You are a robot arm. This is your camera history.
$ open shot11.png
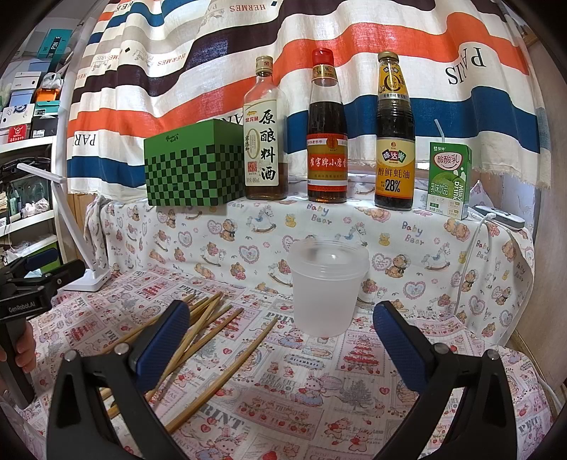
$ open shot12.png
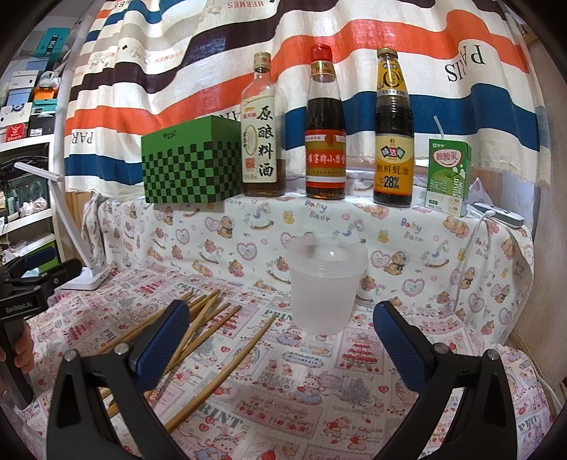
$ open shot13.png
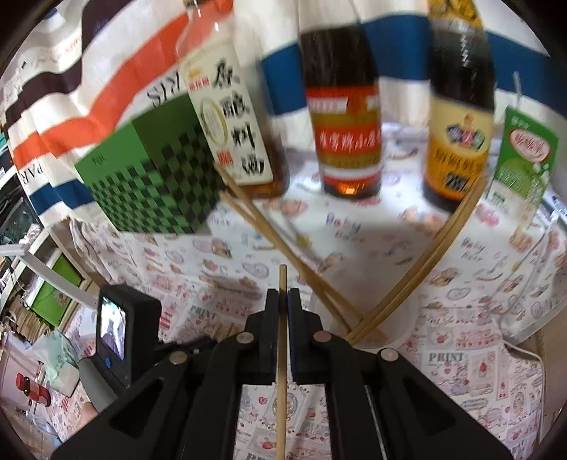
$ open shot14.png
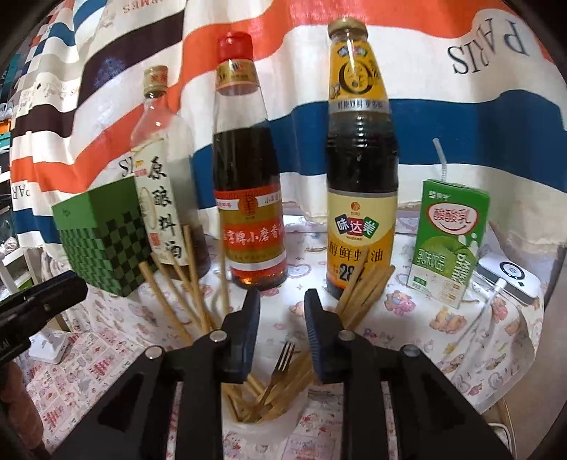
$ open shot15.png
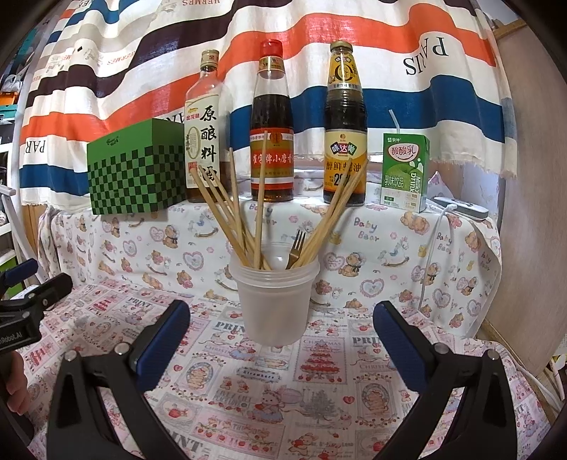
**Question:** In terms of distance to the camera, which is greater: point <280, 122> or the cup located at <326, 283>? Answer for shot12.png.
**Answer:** point <280, 122>

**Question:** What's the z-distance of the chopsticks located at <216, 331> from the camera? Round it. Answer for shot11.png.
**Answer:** Approximately 25 cm.

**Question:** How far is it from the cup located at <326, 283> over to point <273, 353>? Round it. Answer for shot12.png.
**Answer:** That's roughly 10 cm.

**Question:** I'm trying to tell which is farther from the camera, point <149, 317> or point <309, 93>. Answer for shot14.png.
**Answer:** Point <149, 317> is farther.

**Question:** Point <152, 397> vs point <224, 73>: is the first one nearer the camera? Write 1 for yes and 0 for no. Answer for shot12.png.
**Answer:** 1

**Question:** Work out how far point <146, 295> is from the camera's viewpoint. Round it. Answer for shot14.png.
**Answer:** Somewhere near 22 cm.

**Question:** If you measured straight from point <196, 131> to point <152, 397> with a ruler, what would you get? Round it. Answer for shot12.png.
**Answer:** About 34 cm, straight-line.

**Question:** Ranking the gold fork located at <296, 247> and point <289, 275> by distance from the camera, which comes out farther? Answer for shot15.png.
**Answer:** The farther one is the gold fork located at <296, 247>.

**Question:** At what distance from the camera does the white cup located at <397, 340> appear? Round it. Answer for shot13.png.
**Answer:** 14 cm, roughly.

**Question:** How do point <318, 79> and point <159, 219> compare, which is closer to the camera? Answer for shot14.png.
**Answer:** Point <318, 79>.

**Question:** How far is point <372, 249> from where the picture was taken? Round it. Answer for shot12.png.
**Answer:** 28 cm or so.

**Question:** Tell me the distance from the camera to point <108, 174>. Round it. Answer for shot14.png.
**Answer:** Point <108, 174> sits about 29 cm away.

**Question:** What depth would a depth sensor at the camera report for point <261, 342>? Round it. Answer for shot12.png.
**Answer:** Around 23 cm.

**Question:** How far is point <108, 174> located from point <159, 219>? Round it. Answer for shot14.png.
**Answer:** Somewhere around 22 cm.

